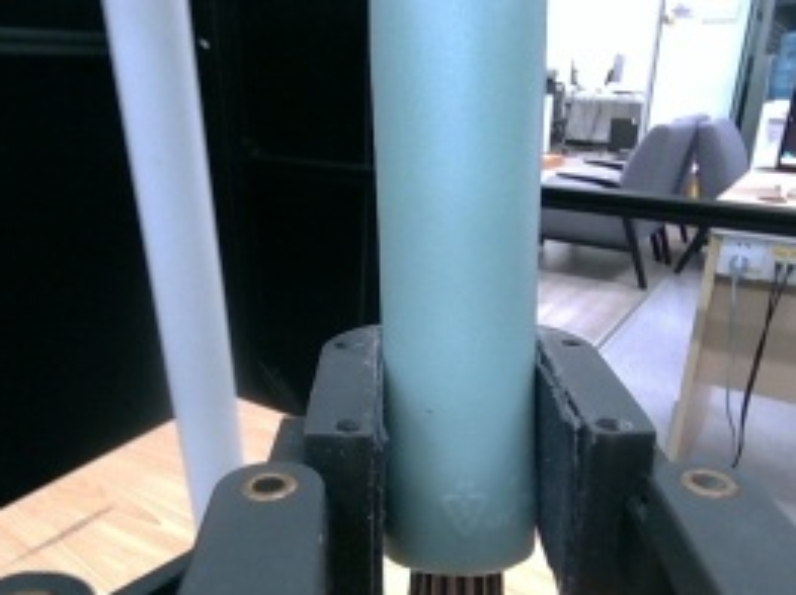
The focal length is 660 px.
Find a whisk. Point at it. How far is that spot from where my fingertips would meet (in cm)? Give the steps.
Where the fingertips would meet: pixel (466, 402), depth ≈ 11.2 cm
Whisk: pixel (460, 305), depth ≈ 8.6 cm
Forward = object depth − fingertip depth = 8.6 − 11.2 = -2.6 cm
Right of the fingertips ≈ -0.3 cm
Down from the fingertips ≈ -1.4 cm
Total distance = √(forward² + right² + down²) = √((-2.6)² + (-0.3)² + (-1.4)²) = 3.0 cm
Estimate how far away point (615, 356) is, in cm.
243.8
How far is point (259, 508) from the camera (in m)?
0.068
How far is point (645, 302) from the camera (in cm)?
297.8
